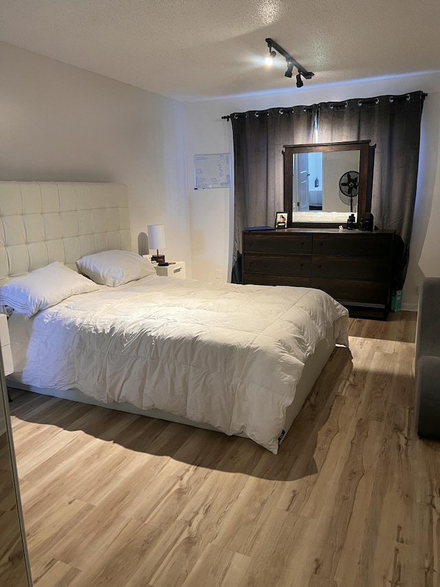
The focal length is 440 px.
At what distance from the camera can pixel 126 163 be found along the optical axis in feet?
14.9

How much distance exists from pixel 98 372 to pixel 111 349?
19cm

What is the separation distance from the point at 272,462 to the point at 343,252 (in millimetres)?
2857

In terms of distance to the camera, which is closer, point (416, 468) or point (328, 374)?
point (416, 468)

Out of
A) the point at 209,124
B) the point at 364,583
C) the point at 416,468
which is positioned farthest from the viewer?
the point at 209,124

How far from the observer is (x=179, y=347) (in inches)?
99.2

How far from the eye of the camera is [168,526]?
1.88 metres

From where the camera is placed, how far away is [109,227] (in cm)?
415

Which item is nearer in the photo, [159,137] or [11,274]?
[11,274]

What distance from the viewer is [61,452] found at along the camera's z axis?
243 cm

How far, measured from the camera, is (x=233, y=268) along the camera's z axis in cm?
557

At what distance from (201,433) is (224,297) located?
1060 mm

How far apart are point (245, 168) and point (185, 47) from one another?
81.4 inches

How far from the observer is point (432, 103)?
14.6 feet

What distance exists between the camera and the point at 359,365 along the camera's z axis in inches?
138

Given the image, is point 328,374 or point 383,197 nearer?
point 328,374

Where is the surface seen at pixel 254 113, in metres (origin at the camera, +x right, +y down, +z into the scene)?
(0.40, -2.11, 5.12)

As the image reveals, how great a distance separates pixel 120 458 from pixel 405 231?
12.4ft

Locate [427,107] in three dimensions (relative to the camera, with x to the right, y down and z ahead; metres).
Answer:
(2.13, -1.91, 4.47)

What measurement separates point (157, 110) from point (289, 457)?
4.13 m

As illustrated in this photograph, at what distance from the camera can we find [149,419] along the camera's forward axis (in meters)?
2.76

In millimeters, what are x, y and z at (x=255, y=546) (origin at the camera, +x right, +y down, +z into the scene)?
(143, 1023, 1761)

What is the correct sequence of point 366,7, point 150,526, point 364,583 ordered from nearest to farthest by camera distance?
point 364,583 < point 150,526 < point 366,7
